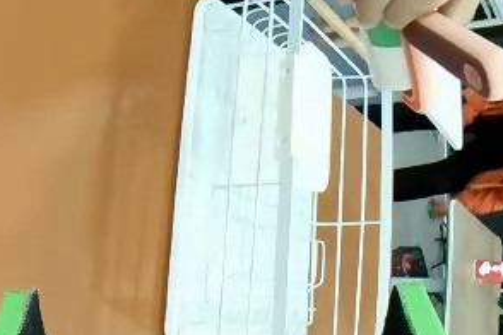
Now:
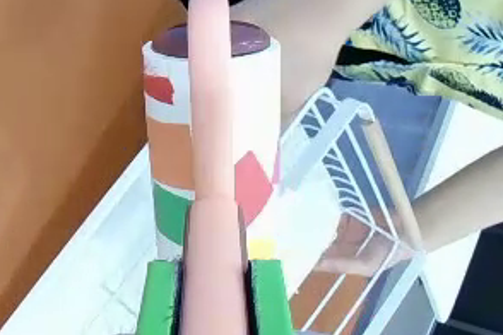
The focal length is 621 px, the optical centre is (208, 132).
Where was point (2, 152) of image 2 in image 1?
[132, 141]
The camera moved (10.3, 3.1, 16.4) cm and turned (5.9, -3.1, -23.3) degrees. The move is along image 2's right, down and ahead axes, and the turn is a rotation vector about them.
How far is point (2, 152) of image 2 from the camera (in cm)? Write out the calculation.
In image 1: (132, 141)
Lens distortion: too large to triangulate
Depth ≈ 45.7 cm
